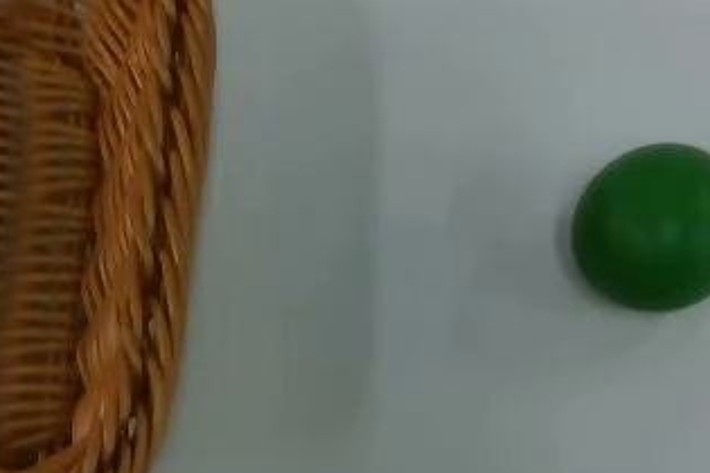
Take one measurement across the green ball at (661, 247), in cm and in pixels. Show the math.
Actual size ≈ 4.2 cm
Edges: (661, 145), (661, 309)
Size in the image = 309 - 145 = 164 px
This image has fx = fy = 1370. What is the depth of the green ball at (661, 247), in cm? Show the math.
Depth = focal length * actual size / size in the image = 1370 * 4.2 / 164 = 35.1 cm
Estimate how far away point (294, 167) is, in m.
0.40
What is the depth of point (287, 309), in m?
0.38
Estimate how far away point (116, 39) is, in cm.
37.1
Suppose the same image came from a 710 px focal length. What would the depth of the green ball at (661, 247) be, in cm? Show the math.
Depth = focal length * actual size / size in the image = 710 * 4.2 / 164 = 18.2 cm
